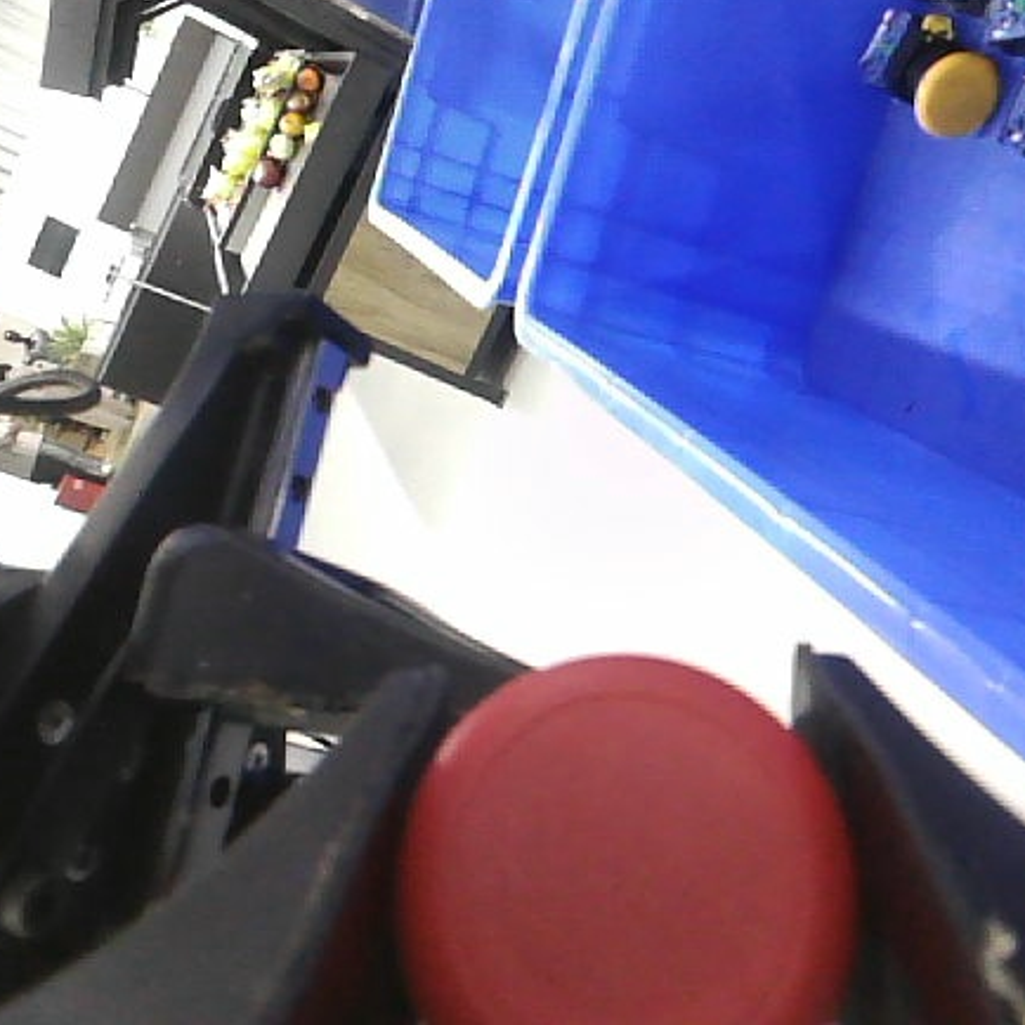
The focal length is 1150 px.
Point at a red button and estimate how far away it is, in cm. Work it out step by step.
Location: (624, 846)
Edges: (405, 841), (849, 841)
Apparent span = 849 - 405 = 444 px
True span ≈ 3.4 cm
Distance = focal length * true span / apparent span = 1150 * 3.4 / 444 = 8.8 cm
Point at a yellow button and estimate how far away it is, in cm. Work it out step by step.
Location: (962, 86)
Edges: (917, 94), (1000, 94)
Apparent span = 1000 - 917 = 83 px
True span ≈ 3.6 cm
Distance = focal length * true span / apparent span = 1150 * 3.6 / 83 = 49.9 cm
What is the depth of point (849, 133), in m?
0.602
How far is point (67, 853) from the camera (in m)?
0.155
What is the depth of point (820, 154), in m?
0.599
